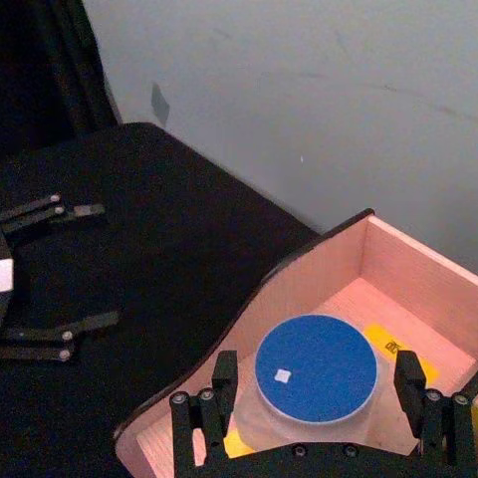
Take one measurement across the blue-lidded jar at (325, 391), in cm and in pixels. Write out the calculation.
Physical size ≈ 5.0 cm
Edge pixels: (254, 371), (371, 405)
Apparent size = √((371 - 254)² + (405 - 371)²) = 122 px
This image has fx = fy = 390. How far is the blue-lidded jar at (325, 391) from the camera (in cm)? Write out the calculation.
Depth = focal length · physical size / apparent size = 390 · 5.0 / 122 = 16.0 cm
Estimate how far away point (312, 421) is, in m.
0.15
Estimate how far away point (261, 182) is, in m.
0.52
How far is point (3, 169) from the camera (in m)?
0.56
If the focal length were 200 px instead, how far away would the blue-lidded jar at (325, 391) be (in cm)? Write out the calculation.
Depth = focal length · physical size / apparent size = 200 · 5.0 / 122 = 8.2 cm
